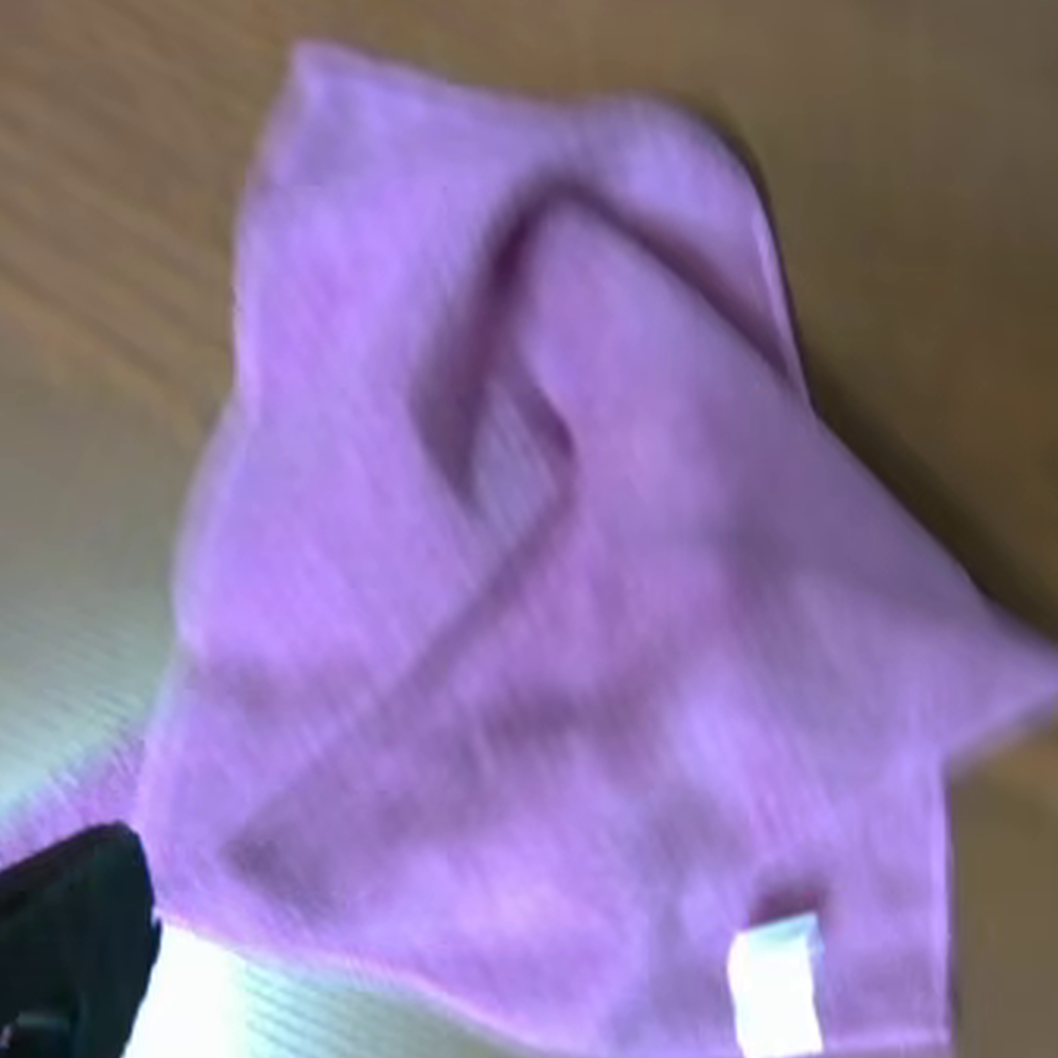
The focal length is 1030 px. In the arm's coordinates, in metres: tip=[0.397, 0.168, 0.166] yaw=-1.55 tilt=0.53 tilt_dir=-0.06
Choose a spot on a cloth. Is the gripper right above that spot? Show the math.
Cloth: pixel (596, 665)
Spot straight below the gripper: (610, 746)
Gap right in the picture ~ -0.004 m
Gap up in the picture ~ 0.020 m
Picture right, in the arm's axes = (cos(yaw), sin(yaw)) = (cos(-1.55), sin(-1.55)) = (0.021, -1.000)
Picture up, in the arm's axes = (-sin(yaw), cos(yaw)) = (1.000, 0.021)
Move = gap right * picture right + gap up * picture up = -0.004 * (0.021, -1.000) + 0.020 * (1.000, 0.021) = (0.020, 0.004) m
Goal = tip + move = (0.397, 0.168) + (0.020, 0.004) = (0.417, 0.172) m
Distance to move = sqrt(0.020**2 + 0.004**2) = 0.02040 m
Lined up (within 0.02 m)? 0.02040 >= 0.02, so no
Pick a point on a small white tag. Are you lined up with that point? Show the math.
Small white tag: pixel (769, 961)
Spot straight below the gripper: (610, 746)
Gap right in the picture ~ 0.041 m
Gap up in the picture ~ -0.056 m
Picture right, in the arm's axes = (cos(yaw), sin(yaw)) = (cos(-1.55), sin(-1.55)) = (0.021, -1.000)
Picture up, in the arm's axes = (-sin(yaw), cos(yaw)) = (1.000, 0.021)
Move = gap right * picture right + gap up * picture up = 0.041 * (0.021, -1.000) + (-0.056) * (1.000, 0.021) = (-0.055, -0.042) m
Goal = tip + move = (0.397, 0.168) + (-0.055, -0.042) = (0.342, 0.126) m
Distance to move = sqrt((-0.055)**2 + (-0.042)**2) = 0.069 m
Lined up (within 0.02 m)? 0.069 >= 0.02, so no
